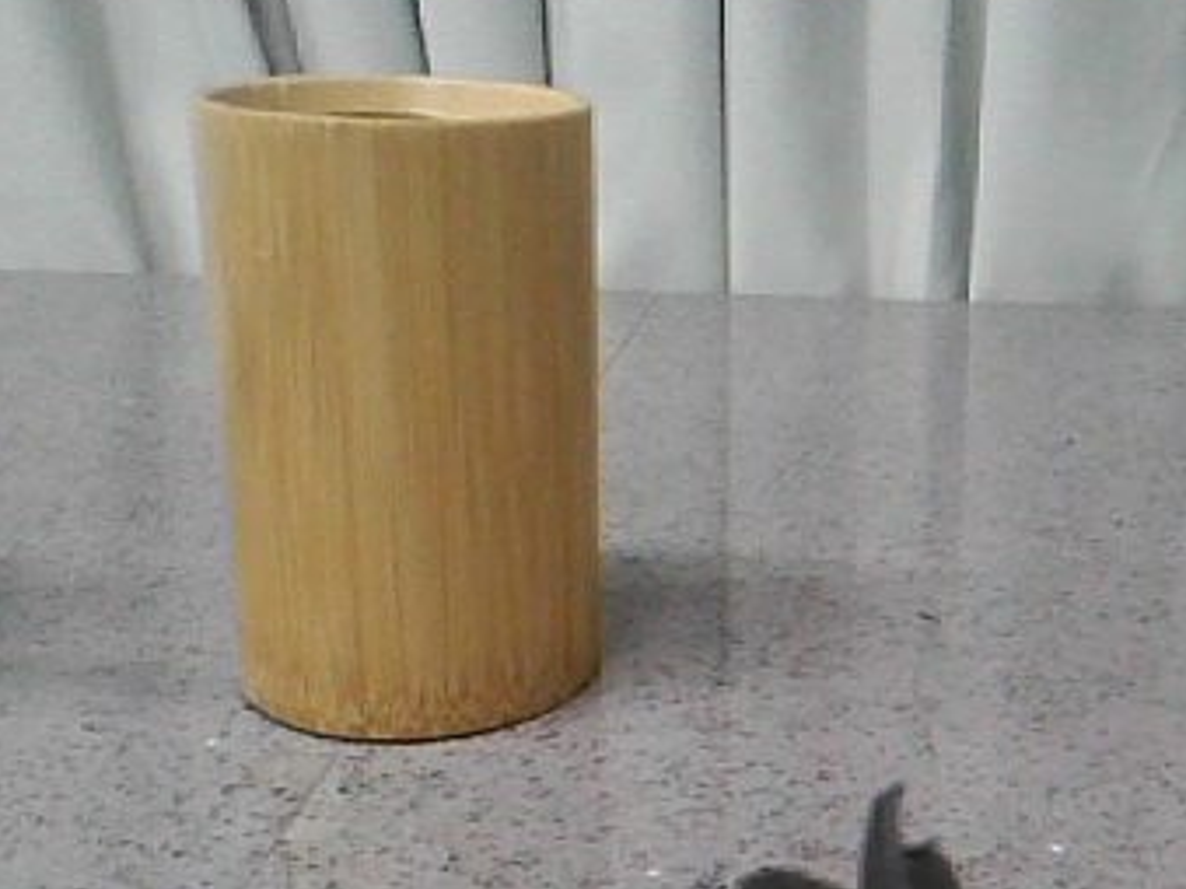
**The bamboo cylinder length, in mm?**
150 millimetres.

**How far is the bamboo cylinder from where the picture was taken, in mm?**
331 millimetres.

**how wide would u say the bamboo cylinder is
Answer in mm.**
76 millimetres.

